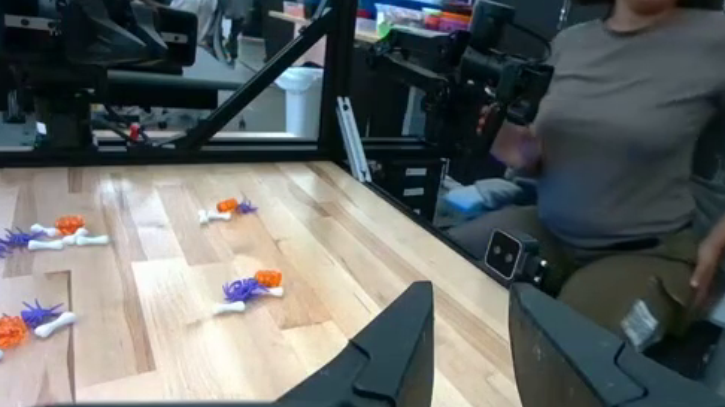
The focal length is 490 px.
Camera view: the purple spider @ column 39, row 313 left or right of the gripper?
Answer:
left
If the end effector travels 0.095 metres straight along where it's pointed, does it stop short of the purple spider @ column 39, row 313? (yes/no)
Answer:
Yes.
